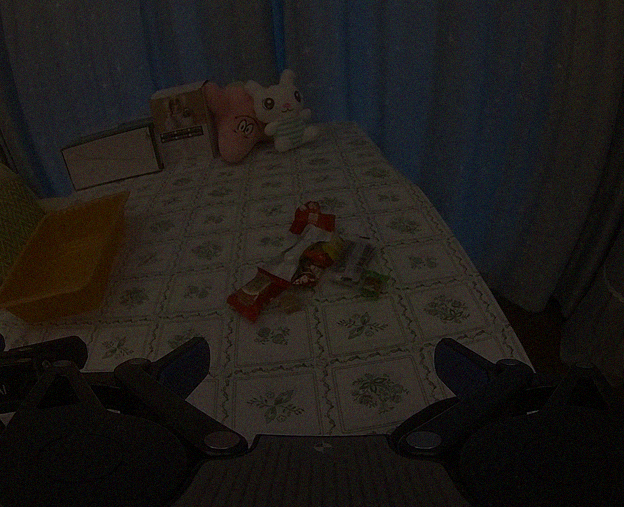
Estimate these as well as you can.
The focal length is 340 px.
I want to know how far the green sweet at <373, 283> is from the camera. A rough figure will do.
Roughly 39 cm from the viewpoint.

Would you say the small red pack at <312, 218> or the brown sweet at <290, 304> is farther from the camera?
Farther: the small red pack

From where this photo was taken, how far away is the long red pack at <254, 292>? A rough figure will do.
Close to 38 cm.

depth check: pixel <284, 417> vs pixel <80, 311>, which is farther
I think pixel <80, 311>.

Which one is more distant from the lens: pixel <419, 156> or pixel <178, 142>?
Pixel <419, 156> is farther.

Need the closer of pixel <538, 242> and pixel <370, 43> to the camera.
Pixel <370, 43>, I think.

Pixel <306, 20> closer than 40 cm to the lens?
No

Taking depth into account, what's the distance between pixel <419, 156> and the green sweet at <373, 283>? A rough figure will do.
Looks like 72 cm.

